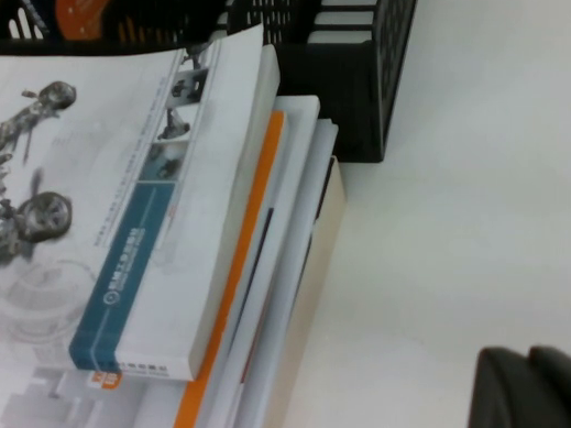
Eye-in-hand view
The spot at column 288, row 111 vs the spot at column 211, row 307: is the first one nearer the camera? Yes or no?
No

How far from the camera would you say the spot at column 79, row 383 is in m?
Around 0.270 m.

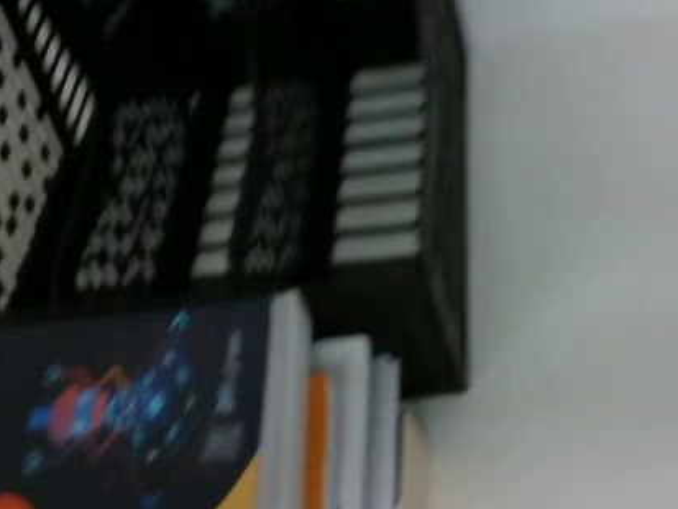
The spot at column 437, row 206 vs the spot at column 99, row 36: is the first one nearer the camera? Yes or no?
Yes

How far from the camera would you say the spot at column 664, row 268 is in m?
Around 0.477 m.

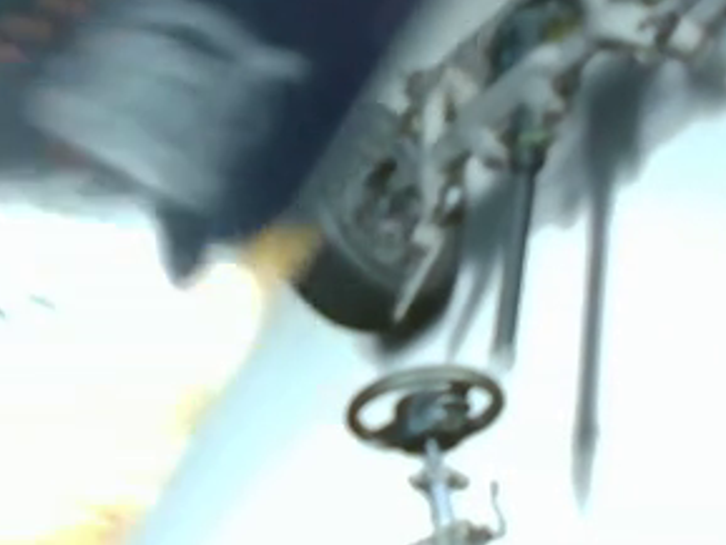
How far from the camera would you say the spot at column 433, row 252 is in m?
Around 0.141 m.

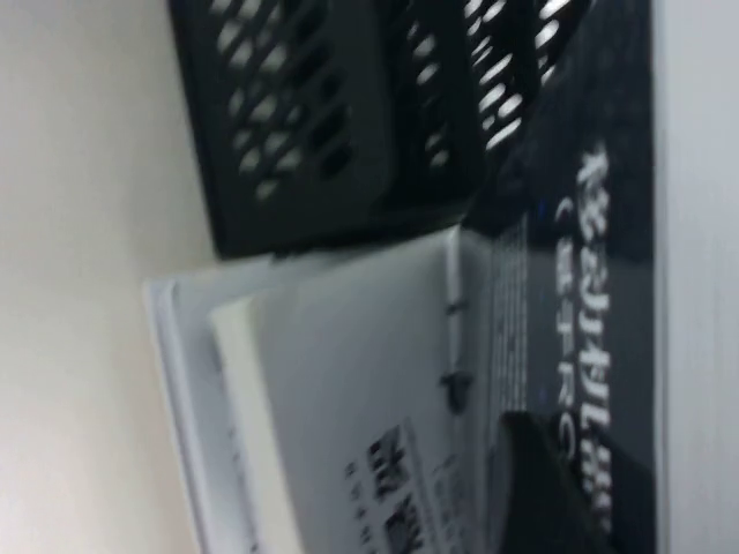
How far from the camera would you say the spot at column 137, row 352 is in m?
Around 0.312 m.

